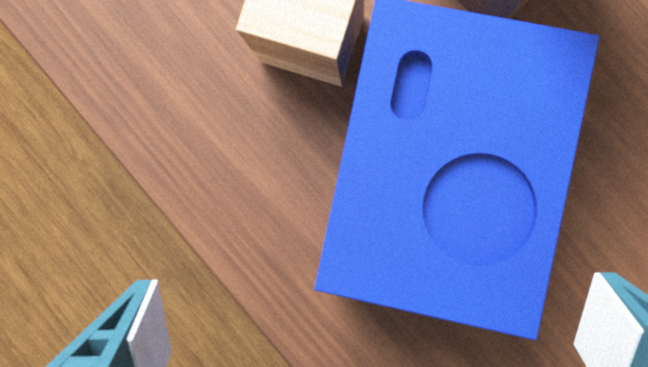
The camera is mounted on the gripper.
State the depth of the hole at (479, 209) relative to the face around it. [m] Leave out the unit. 0.004
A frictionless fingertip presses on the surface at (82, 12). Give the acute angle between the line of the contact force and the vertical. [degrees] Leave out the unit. 0
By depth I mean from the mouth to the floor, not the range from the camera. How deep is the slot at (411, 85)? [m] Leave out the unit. 0.006
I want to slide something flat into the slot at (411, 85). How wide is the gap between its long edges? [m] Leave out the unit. 0.011
